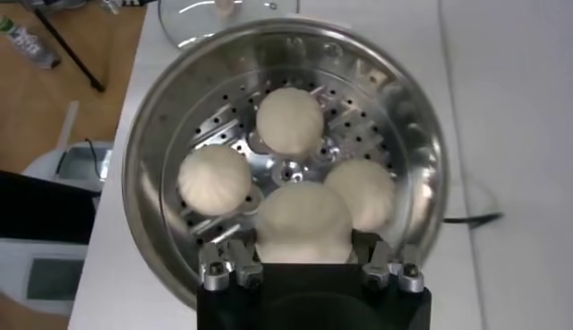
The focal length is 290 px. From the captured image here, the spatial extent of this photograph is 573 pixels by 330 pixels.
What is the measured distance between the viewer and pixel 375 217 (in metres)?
0.281

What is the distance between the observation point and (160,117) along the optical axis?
12.19 inches

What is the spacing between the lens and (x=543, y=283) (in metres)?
0.425

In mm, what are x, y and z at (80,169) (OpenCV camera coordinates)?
(-773, 10, 1072)

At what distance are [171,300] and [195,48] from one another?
0.352 m

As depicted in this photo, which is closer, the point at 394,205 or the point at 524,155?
the point at 394,205

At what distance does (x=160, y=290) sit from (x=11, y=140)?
1.424 m

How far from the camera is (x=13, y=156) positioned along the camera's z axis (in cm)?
129.6

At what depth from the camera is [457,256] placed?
0.444 m

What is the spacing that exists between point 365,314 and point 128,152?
0.807 ft

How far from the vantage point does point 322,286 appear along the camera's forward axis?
14.9 centimetres

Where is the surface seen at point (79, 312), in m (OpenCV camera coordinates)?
(-0.308, 0.213, 0.425)

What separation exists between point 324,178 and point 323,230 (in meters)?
0.115

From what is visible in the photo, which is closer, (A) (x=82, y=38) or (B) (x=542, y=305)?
(B) (x=542, y=305)

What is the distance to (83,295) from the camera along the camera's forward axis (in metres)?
0.431

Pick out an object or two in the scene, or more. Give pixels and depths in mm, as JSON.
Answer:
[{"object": "baozi", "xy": [303, 222], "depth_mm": 224}]

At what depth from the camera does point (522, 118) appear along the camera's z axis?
51.0 cm
